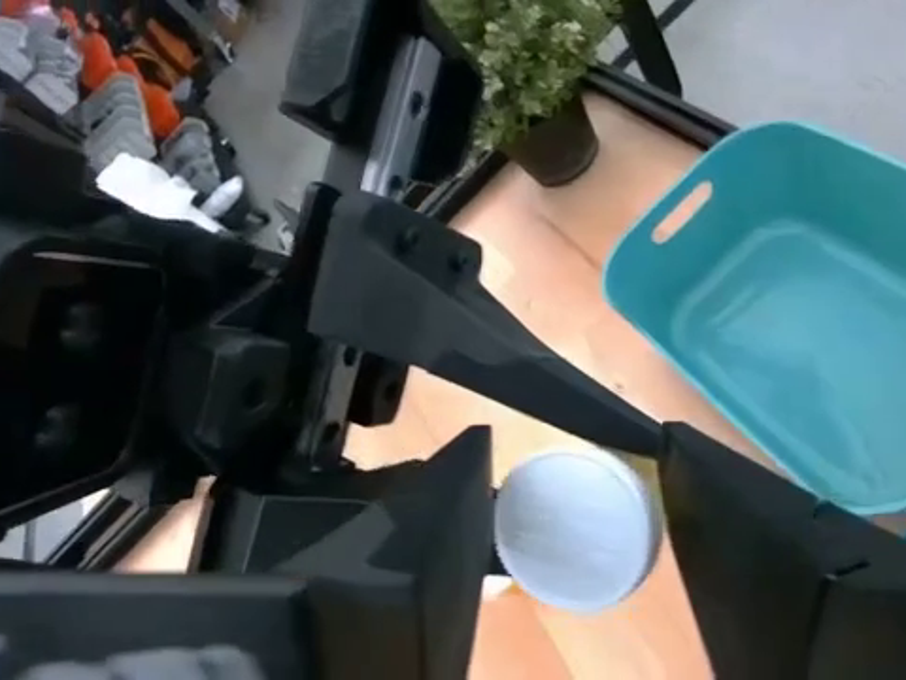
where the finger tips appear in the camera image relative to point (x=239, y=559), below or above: above
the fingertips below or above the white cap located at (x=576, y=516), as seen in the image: above
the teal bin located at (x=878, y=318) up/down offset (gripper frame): down by 2.0in
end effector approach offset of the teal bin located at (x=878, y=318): 8.9in
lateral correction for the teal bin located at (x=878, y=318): right
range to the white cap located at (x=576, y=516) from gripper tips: 0.7in
